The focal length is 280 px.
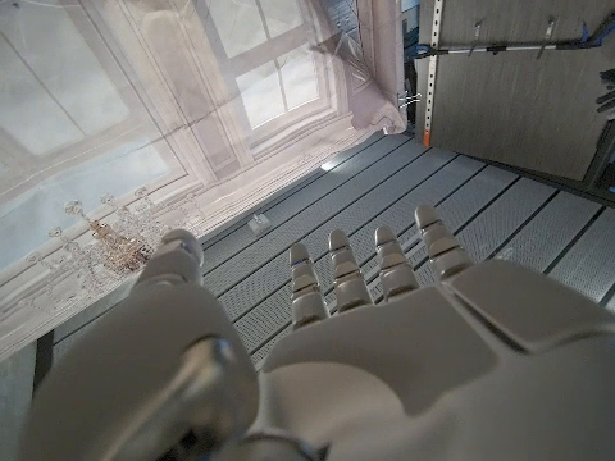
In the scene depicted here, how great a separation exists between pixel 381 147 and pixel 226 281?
1454 mm

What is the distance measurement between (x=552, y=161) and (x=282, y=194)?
1.585 m

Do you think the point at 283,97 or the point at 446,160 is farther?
the point at 446,160

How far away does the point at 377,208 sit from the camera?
173.5 centimetres

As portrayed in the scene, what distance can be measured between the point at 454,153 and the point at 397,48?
4.538 ft

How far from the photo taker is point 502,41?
133.9 cm

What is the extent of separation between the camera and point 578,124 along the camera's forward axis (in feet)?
4.283

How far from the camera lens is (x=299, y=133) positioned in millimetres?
708

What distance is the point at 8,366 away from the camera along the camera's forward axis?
52.87 inches

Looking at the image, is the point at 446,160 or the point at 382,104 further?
the point at 446,160

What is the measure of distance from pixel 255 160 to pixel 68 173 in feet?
1.128

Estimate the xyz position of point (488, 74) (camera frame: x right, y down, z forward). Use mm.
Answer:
(937, -737, 1457)

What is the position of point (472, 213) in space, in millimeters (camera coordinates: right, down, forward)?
(906, -86, 1535)

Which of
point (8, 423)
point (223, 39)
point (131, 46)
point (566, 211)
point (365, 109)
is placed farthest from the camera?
point (566, 211)

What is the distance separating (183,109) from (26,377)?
1.631m

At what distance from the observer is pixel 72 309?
2.079 ft

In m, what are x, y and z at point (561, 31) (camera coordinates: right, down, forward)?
(1.073, -0.771, 1.184)

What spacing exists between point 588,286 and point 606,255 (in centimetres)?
19.7

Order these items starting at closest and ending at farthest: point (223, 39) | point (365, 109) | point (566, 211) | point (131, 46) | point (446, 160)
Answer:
point (131, 46) → point (223, 39) → point (365, 109) → point (566, 211) → point (446, 160)

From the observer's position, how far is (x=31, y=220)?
0.508 meters

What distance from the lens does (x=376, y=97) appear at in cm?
76.8

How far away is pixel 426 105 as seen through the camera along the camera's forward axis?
179.6 centimetres

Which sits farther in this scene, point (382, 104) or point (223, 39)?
point (382, 104)
